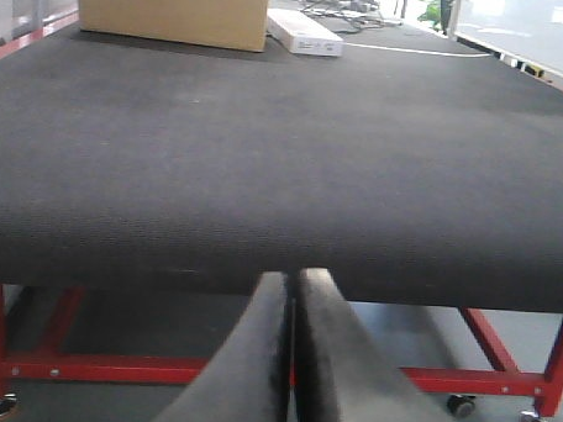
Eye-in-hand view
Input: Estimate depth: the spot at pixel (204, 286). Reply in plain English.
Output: The camera is separated from the spot at pixel (204, 286) by 59.6 cm.
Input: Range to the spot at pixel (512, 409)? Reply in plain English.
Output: The spot at pixel (512, 409) lies at roughly 158.3 cm from the camera.
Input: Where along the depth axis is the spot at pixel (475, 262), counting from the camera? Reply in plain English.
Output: The z-distance from the camera to the spot at pixel (475, 262) is 63.9 cm.
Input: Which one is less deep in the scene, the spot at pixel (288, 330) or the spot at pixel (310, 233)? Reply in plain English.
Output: From the camera's viewpoint, the closer of the spot at pixel (288, 330) and the spot at pixel (310, 233) is the spot at pixel (288, 330).
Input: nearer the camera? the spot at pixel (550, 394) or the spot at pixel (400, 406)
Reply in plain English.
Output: Comparing how far the spot at pixel (550, 394) and the spot at pixel (400, 406) are from the camera, the nearer is the spot at pixel (400, 406).
